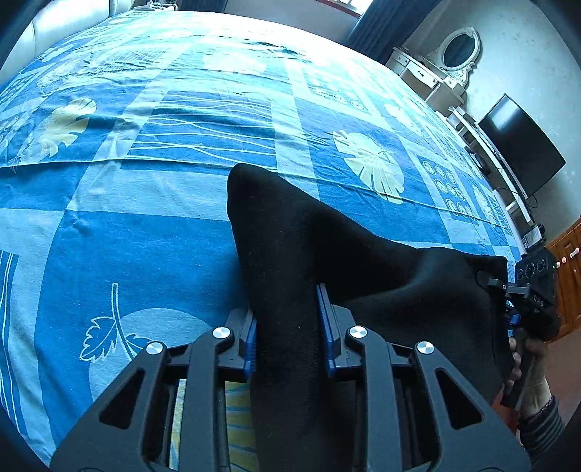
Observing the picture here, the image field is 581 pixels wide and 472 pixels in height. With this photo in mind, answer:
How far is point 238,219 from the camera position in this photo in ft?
0.361

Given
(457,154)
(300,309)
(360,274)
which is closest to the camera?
(300,309)

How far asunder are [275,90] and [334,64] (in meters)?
0.434

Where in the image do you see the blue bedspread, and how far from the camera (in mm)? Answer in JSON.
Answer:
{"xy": [145, 236], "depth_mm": 125}

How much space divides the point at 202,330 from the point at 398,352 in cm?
10.1

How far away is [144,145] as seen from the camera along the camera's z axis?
0.522 ft

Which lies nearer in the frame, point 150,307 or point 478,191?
point 150,307

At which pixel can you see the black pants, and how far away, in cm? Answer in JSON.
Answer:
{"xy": [309, 254], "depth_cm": 11.1}

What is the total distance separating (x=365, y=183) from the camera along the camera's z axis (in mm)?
235

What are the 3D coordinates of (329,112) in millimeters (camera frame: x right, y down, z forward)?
(61, -191, 306)

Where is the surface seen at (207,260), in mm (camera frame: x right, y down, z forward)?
(-52, 15, 134)

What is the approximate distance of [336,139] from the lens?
0.264 meters

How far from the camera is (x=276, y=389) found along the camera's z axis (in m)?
0.080

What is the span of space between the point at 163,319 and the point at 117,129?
0.193m

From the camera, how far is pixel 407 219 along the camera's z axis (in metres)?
0.235

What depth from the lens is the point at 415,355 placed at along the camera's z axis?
0.061 meters

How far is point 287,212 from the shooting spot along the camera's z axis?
10.9cm

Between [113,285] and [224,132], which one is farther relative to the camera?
[224,132]

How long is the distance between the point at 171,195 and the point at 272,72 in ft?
1.079
